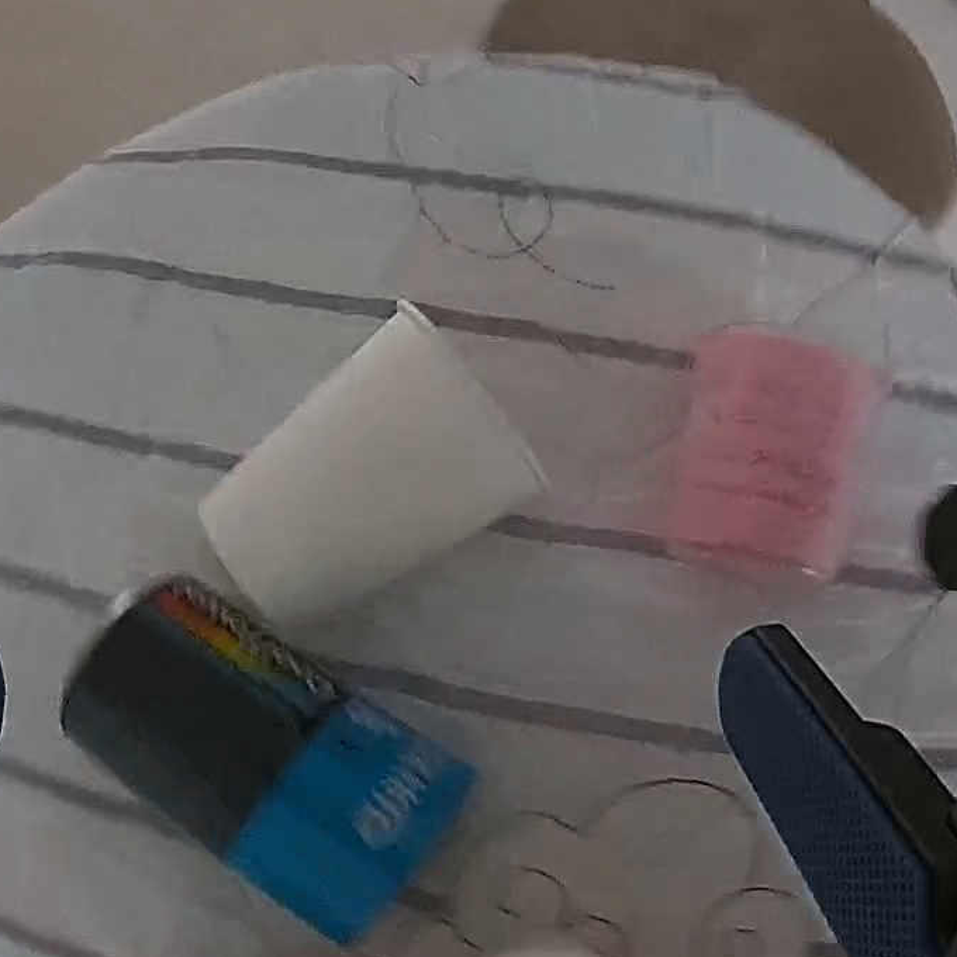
**Question:** Is a small rightward camera yaw a good way to centre the small pink cup near (777, 425)? Format: JSON
**Answer:** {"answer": "yes"}

**Question:** In standard pixel coordinates, does the white paper cup near (401, 456) have a larger x-coordinate than the small pink cup near (777, 425)? Format: JSON
**Answer:** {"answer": "no"}

